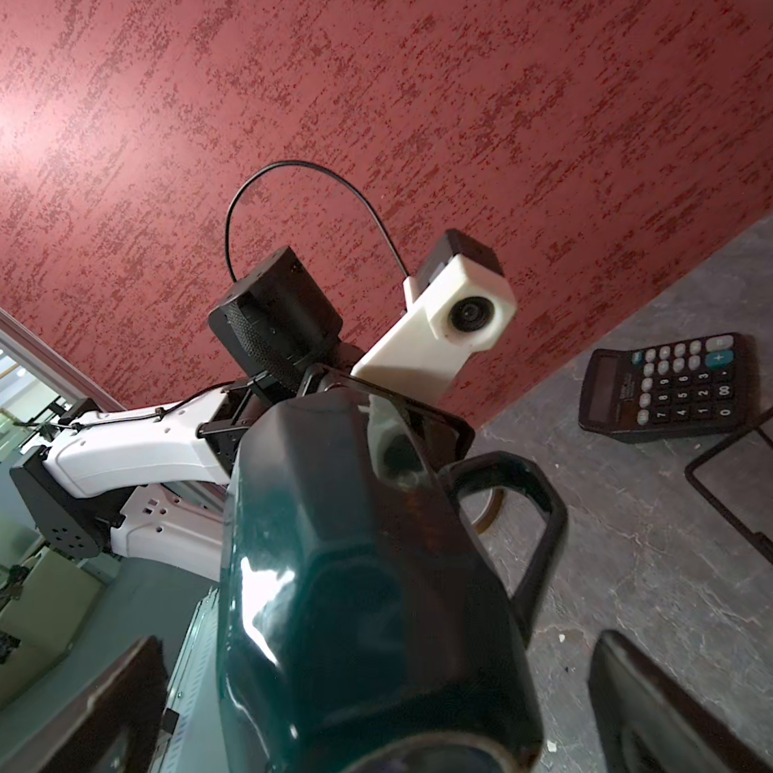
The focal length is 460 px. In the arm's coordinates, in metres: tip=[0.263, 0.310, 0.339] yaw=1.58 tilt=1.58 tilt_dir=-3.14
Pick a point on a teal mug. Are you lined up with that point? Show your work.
Teal mug: pixel (376, 687)
Going straight down, the gripper lands at: (366, 660)
Offset right in the image ≈ 0.006 m
Offset up in the image ≈ -0.009 m
Image right, in the arm's axes = (cos(yaw), sin(yaw)) = (cos(1.58), sin(1.58)) = (-0.009, 1.000)
Image up, in the arm's axes = (-sin(yaw), cos(yaw)) = (-1.000, -0.009)
Move = offset right · image right + offset up · image up = 0.006 · (-0.009, 1.000) + (-0.009) · (-1.000, -0.009) = (0.009, 0.006) m
Goal = tip + move = (0.263, 0.310) + (0.009, 0.006) = (0.272, 0.316) m
Distance to move = √(0.009² + 0.006²) = 0.011 m
Lined up (within 0.02 m)? 0.011 < 0.02, so yes
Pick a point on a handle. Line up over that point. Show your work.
Handle: pixel (526, 473)
Going straight down, the gripper lands at: (366, 660)
Offset right in the image ≈ 0.038 m
Offset up in the image ≈ 0.081 m
Image right, in the arm's axes = (cos(yaw), sin(yaw)) = (cos(1.58), sin(1.58)) = (-0.009, 1.000)
Image up, in the arm's axes = (-sin(yaw), cos(yaw)) = (-1.000, -0.009)
Move = offset right · image right + offset up · image up = 0.038 · (-0.009, 1.000) + 0.081 · (-1.000, -0.009) = (-0.081, 0.037) m
Goal = tip + move = (0.263, 0.310) + (-0.081, 0.037) = (0.182, 0.347) m
Distance to move = √((-0.081)² + 0.037²) = 0.089 m
Lined up to begin with (within 0.02 m)? 0.089 ≥ 0.02, so no
